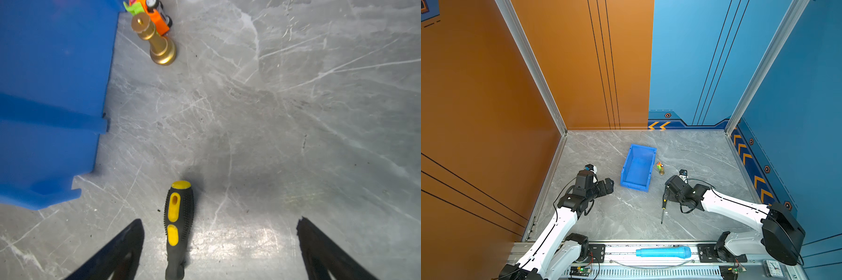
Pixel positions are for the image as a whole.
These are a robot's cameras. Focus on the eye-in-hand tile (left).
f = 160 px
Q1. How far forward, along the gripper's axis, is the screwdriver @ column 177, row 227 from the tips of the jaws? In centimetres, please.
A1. Roughly 2.9cm.

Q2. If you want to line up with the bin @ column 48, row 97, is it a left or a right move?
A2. Left.

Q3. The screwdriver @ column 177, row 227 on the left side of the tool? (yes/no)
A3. Yes.

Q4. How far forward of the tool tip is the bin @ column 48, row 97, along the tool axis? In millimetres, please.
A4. Roughly 63mm.

